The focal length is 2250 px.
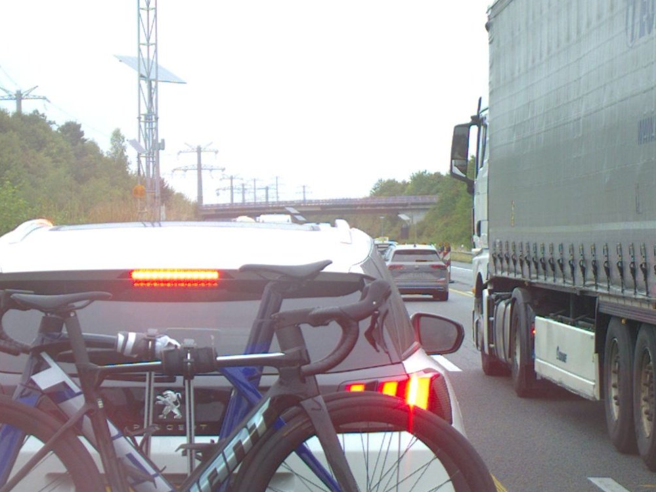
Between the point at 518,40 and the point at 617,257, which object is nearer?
the point at 617,257

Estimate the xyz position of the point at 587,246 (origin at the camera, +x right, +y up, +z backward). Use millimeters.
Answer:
(2047, -6, -17778)

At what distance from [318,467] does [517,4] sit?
695 inches

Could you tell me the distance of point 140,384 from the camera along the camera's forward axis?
18.9 feet

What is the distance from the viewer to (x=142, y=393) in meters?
5.74

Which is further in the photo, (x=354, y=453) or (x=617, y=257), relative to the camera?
(x=617, y=257)

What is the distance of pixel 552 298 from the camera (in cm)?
2145

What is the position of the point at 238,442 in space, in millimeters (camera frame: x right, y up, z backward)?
(-235, -508, -5853)

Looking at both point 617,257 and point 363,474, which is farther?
point 617,257

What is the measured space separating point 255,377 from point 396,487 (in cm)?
69

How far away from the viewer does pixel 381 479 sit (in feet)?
20.0

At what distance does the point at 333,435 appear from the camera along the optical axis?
5.61m

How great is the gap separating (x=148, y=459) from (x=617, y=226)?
10464mm

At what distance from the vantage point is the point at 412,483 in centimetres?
624

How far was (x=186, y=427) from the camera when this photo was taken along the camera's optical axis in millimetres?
6172

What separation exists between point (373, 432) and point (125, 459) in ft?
2.09

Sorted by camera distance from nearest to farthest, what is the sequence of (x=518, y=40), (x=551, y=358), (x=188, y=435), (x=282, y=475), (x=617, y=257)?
1. (x=282, y=475)
2. (x=188, y=435)
3. (x=617, y=257)
4. (x=551, y=358)
5. (x=518, y=40)

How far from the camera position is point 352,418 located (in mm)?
5826

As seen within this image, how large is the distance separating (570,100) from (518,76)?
13.7ft

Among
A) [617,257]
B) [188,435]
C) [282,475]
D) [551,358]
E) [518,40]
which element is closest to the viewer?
[282,475]

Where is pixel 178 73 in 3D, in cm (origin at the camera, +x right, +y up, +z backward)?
(-433, 495, -6500)

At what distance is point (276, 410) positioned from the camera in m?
5.85

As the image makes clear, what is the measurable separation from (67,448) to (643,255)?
9.62 metres
